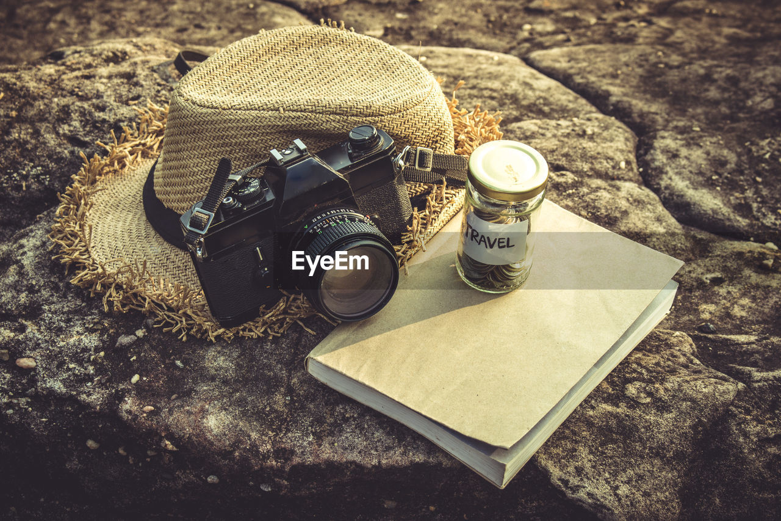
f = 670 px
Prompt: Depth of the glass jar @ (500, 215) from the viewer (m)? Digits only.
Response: 0.388

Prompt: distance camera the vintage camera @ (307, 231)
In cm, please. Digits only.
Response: 39.7

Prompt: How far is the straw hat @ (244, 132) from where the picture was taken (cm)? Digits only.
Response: 43.3

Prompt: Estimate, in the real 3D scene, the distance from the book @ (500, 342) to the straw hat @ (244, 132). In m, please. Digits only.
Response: 0.208

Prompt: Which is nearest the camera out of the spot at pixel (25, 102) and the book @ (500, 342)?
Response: book @ (500, 342)

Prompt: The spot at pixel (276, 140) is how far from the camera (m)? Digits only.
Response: 0.439

